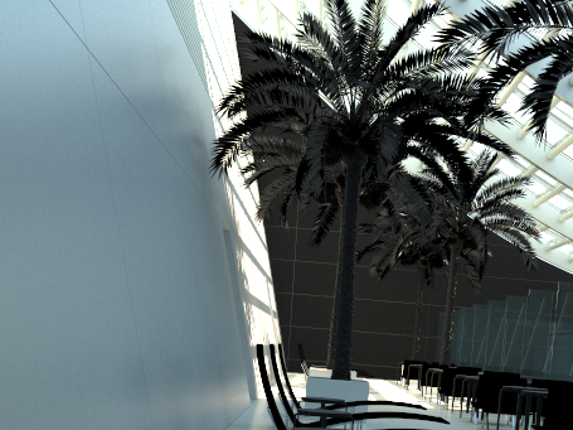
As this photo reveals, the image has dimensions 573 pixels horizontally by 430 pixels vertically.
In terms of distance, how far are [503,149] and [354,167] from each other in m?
2.36

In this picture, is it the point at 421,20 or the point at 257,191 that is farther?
the point at 257,191

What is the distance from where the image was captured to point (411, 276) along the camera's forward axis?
42.5m

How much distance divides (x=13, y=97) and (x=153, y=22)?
26.6ft

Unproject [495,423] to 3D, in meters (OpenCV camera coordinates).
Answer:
(3.79, 3.67, 19.60)

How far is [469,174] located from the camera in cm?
1921

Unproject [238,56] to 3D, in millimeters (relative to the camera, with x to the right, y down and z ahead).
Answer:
(-1682, -5624, 43575)

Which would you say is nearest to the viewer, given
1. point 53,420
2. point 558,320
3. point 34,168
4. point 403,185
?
point 53,420

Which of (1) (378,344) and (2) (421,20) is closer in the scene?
(2) (421,20)

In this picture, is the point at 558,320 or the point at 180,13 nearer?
the point at 180,13

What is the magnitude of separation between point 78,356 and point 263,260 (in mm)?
30507

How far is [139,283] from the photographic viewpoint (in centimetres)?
915

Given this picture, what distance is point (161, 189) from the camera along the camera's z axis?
11875 millimetres

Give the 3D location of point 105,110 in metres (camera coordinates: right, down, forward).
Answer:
(-1.38, -0.76, 9.08)

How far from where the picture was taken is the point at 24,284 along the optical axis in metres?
5.51

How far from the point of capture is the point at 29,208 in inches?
234

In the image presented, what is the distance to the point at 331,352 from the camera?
927 inches

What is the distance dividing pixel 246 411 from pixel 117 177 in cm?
941

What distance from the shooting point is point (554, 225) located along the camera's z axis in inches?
1416

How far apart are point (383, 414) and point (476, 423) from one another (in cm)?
737

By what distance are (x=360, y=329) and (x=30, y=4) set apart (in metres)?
36.0

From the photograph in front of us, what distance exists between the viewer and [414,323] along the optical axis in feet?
129

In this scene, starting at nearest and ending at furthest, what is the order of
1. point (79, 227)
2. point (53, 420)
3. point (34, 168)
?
point (53, 420) → point (34, 168) → point (79, 227)
